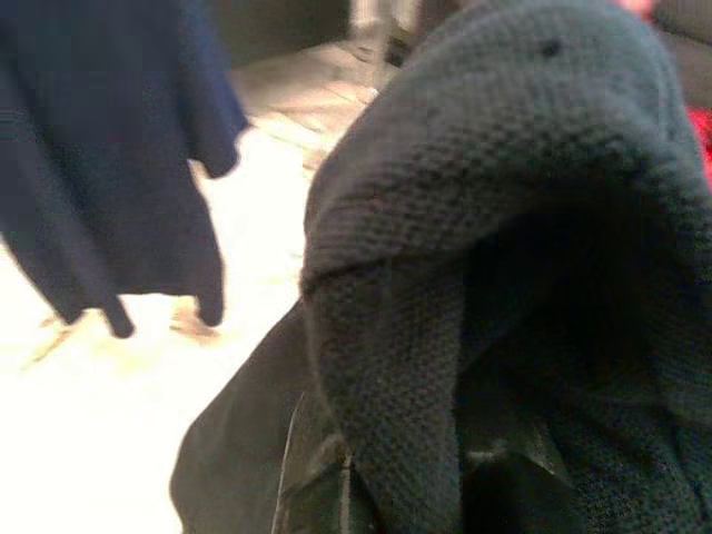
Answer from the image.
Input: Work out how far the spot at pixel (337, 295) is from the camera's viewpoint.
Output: About 2.2 inches
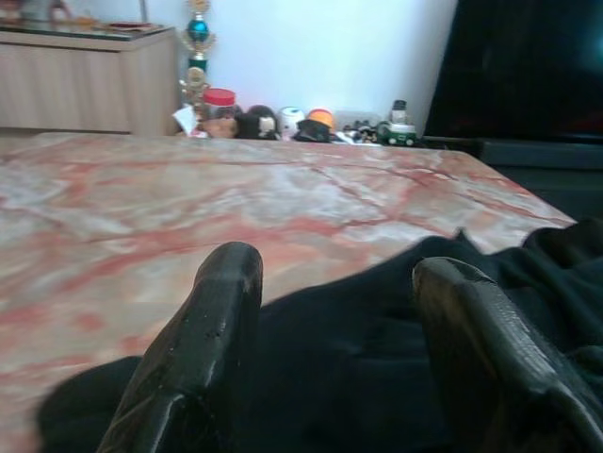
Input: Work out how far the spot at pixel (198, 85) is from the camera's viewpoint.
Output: About 47.5 inches
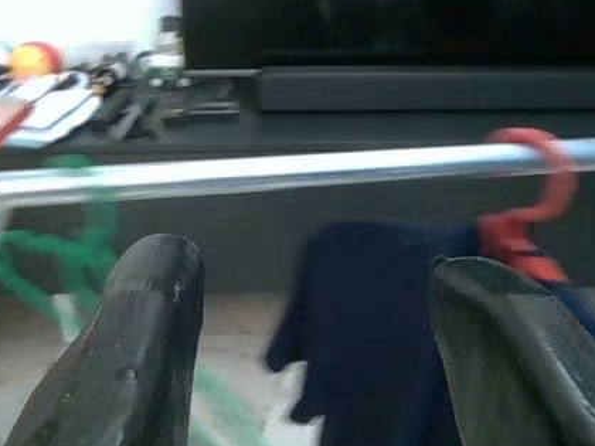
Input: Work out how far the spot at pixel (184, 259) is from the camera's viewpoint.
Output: About 3.4 inches
